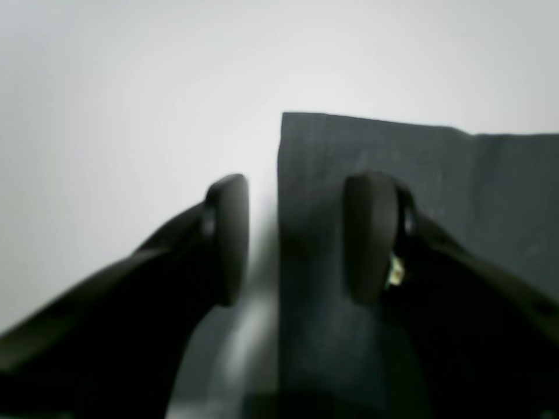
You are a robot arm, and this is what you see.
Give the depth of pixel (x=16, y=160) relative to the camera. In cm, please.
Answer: 13
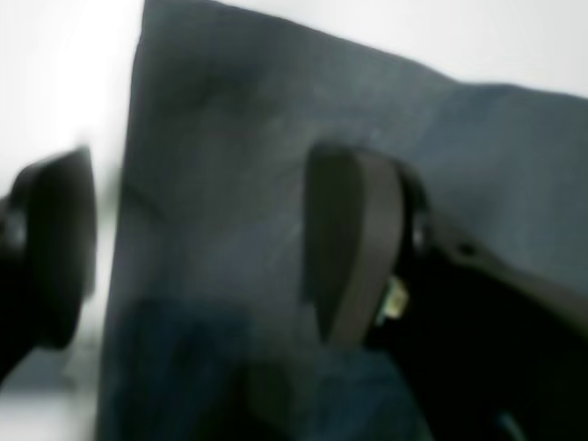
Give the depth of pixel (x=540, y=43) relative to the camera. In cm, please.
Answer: 13
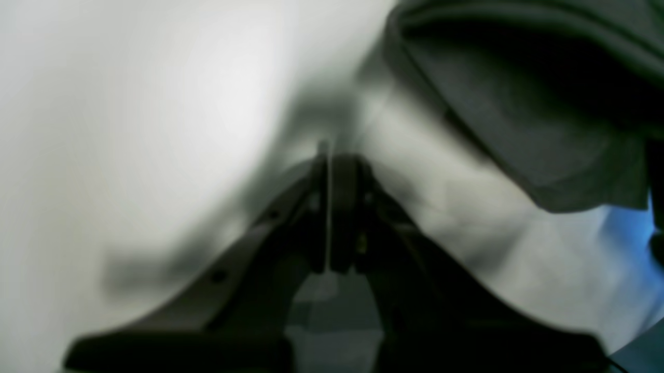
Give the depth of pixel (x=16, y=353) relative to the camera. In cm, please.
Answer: 13
